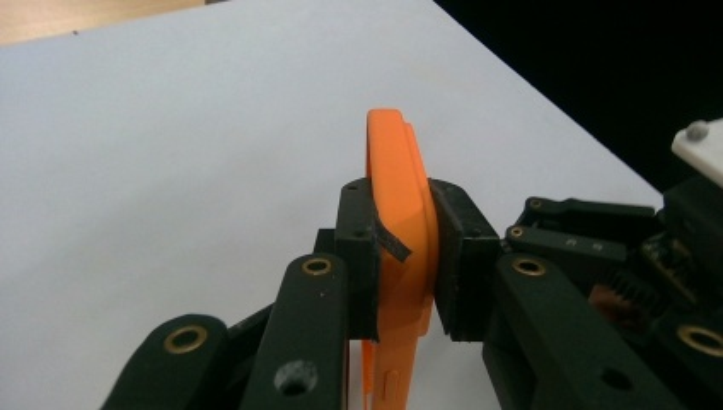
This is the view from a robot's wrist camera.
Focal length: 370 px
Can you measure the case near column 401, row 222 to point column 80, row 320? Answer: 0.188 meters.
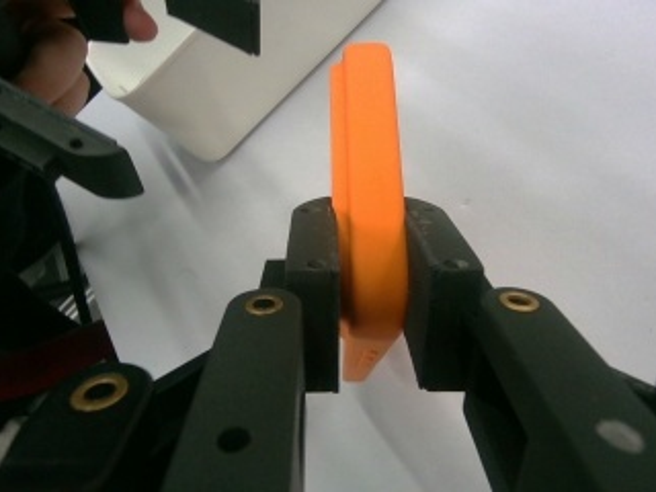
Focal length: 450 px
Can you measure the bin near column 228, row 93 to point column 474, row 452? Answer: 0.271 meters.
